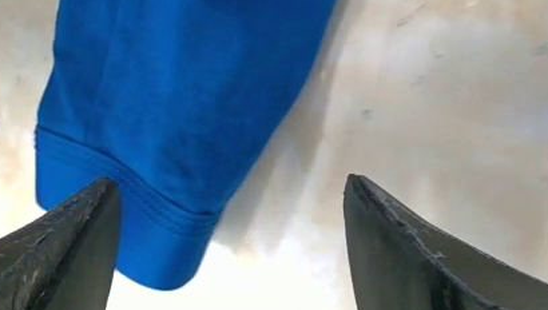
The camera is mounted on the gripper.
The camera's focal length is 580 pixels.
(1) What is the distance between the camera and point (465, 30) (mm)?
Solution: approx. 156 millimetres
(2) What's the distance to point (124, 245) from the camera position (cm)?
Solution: approx. 19.1 centimetres
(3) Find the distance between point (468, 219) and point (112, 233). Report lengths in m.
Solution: approx. 0.098 metres
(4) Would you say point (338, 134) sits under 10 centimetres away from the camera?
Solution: no
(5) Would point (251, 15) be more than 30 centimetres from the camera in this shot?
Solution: no
